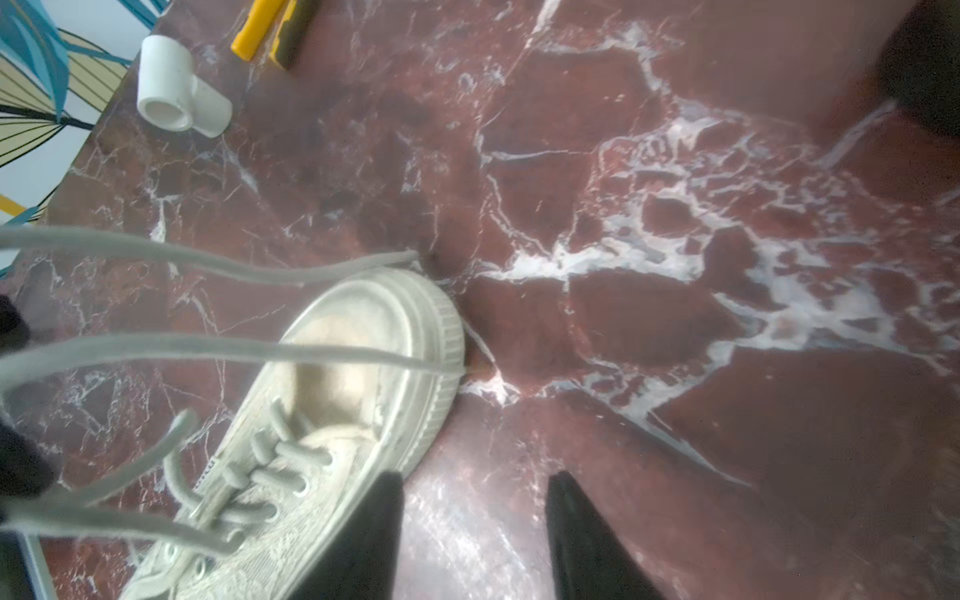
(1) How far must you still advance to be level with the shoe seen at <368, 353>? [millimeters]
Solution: approximately 67 mm
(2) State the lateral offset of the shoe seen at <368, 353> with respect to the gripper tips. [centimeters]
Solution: 5.0 cm to the left
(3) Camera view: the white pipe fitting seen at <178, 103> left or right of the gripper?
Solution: left
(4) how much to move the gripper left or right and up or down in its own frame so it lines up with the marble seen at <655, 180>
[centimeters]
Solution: 9.5 cm to the right, 5.9 cm up
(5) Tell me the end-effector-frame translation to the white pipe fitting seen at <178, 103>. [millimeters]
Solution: 237 mm to the left, 96 mm up, 239 mm forward
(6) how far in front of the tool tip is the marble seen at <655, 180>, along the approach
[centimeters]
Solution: approximately 12.2 cm
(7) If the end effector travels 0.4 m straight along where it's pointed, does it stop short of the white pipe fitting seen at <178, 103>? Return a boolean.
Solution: false
